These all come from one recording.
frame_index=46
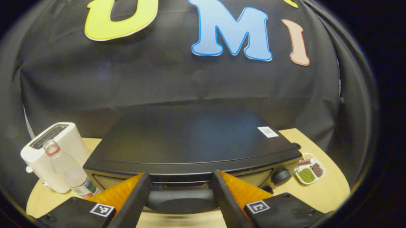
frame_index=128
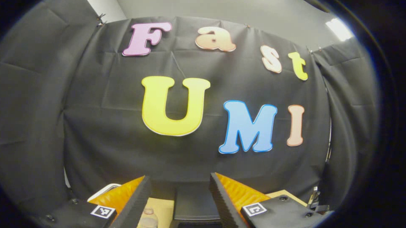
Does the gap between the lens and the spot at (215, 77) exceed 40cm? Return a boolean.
true
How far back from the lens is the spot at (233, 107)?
about 71.7cm
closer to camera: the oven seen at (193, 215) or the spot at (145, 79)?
the oven seen at (193, 215)
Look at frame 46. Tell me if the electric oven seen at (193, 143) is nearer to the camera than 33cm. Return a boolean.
true
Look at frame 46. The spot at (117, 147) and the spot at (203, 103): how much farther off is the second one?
about 32.9cm
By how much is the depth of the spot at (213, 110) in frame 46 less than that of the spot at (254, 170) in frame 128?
37.9cm
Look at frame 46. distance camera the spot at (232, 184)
about 11.3cm
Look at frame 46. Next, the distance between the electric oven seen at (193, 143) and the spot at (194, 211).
about 11.5cm
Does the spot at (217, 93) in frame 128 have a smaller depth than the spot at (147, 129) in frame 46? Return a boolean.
false
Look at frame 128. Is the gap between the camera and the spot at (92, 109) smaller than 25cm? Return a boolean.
false
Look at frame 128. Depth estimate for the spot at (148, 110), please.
about 62.2cm
